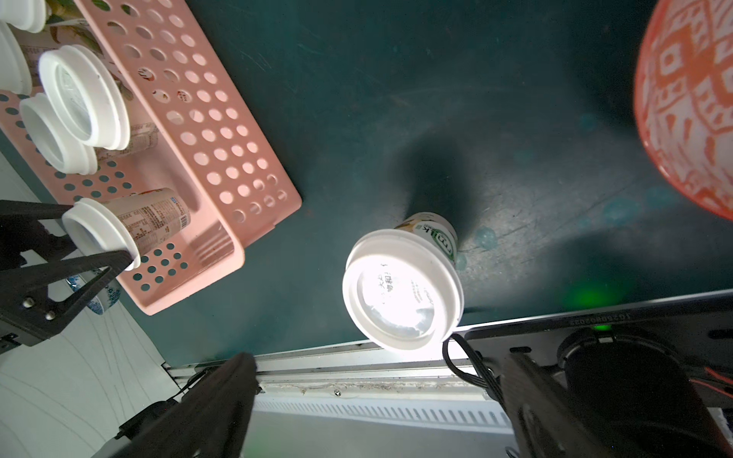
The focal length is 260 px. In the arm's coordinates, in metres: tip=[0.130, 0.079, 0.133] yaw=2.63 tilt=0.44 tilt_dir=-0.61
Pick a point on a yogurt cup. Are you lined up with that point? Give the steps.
Yogurt cup: at (401, 287)
Spot straight below the gripper: (414, 291)
Gap right in the image ≈ -0.008 m
Gap up in the image ≈ 0.000 m
Image right, in the arm's axes = (cos(yaw), sin(yaw)) = (cos(2.63), sin(2.63)) = (-0.872, 0.490)
Image up, in the arm's axes = (-sin(yaw), cos(yaw)) = (-0.490, -0.872)
Move = gap right × image right + gap up × image up = -0.008 × (-0.872, 0.490) + 0.000 × (-0.490, -0.872) = (0.007, -0.004) m
New position = tip + move = (0.130, 0.079) + (0.007, -0.004) = (0.137, 0.075) m
Length of the move = √(0.007² + (-0.004)²) = 0.008 m
Lined up (within 0.02 m)? 0.008 < 0.02, so yes
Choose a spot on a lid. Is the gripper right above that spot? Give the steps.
Lid: at (70, 156)
Spot straight below the gripper: (414, 291)
Gap right in the image ≈ -0.334 m
Gap up in the image ≈ 0.039 m
Image right, in the arm's axes = (cos(yaw), sin(yaw)) = (cos(2.63), sin(2.63)) = (-0.872, 0.490)
Image up, in the arm's axes = (-sin(yaw), cos(yaw)) = (-0.490, -0.872)
Move = gap right × image right + gap up × image up = -0.334 × (-0.872, 0.490) + 0.039 × (-0.490, -0.872) = (0.272, -0.198) m
New position = tip + move = (0.130, 0.079) + (0.272, -0.198) = (0.402, -0.119) m
Length of the move = √(0.272² + (-0.198)²) = 0.336 m
Lined up (within 0.02 m)? 0.336 ≥ 0.02, so no
